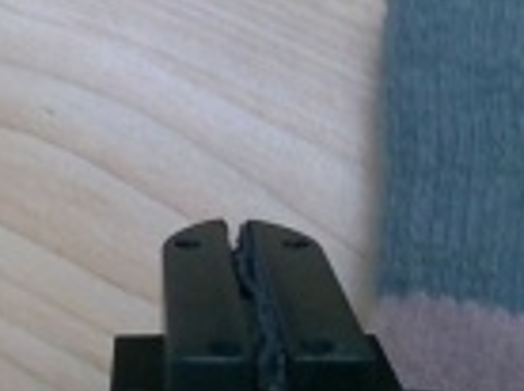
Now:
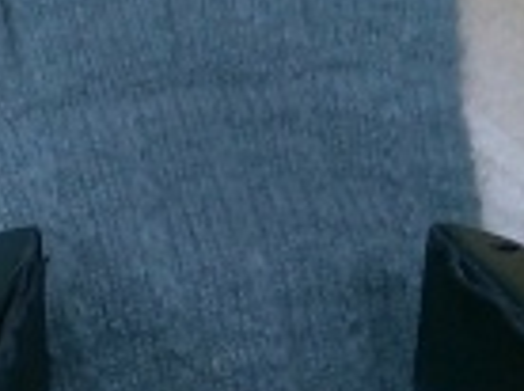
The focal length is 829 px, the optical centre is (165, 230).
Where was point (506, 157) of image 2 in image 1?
out of view
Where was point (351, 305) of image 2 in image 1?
out of view
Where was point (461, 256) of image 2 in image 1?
on the gripper
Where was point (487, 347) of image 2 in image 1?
on the gripper
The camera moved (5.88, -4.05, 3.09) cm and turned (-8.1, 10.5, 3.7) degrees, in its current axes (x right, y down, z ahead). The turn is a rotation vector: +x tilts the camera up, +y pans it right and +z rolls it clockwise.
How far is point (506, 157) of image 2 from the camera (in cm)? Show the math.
Match in image 1: out of view, so can't triangulate
Estimated depth ≈ 12.8 cm
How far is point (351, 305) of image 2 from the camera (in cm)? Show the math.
Match in image 1: out of view, so can't triangulate
Estimated depth ≈ 10.3 cm
